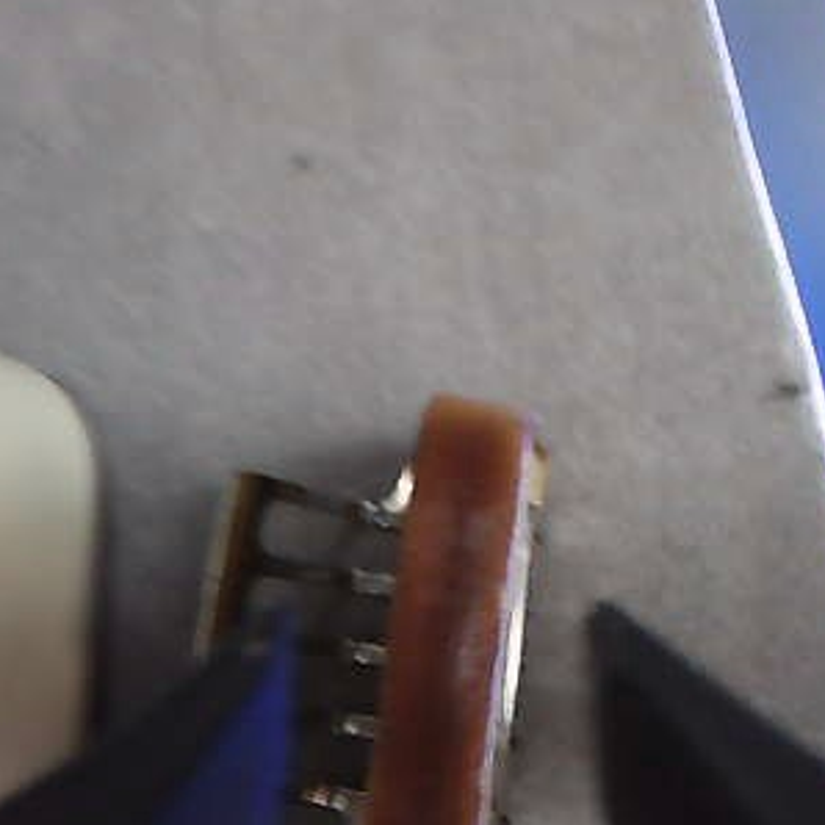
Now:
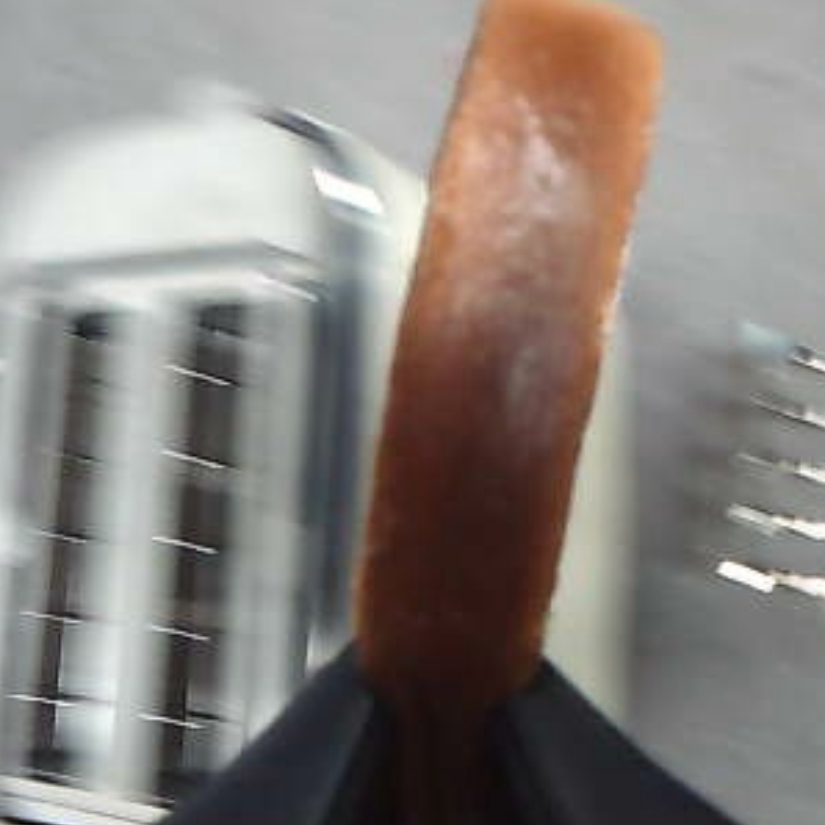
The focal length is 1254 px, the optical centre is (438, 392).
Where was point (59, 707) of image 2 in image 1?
out of view
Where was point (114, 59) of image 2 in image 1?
out of view
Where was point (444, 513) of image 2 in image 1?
moved
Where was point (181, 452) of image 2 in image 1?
out of view
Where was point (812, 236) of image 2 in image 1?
[356, 356]
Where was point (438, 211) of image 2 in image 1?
moved
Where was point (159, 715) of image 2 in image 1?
out of view
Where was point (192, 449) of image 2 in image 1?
out of view
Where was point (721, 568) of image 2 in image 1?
hidden
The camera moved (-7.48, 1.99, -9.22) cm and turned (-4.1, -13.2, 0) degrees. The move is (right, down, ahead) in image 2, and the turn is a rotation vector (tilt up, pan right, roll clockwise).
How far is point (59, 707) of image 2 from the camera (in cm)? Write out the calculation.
Same point in image 1: out of view, so can't triangulate
Depth by eye ≈ 37.8 cm
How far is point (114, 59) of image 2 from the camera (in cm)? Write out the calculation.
Same point in image 1: out of view, so can't triangulate
Depth by eye ≈ 67.1 cm
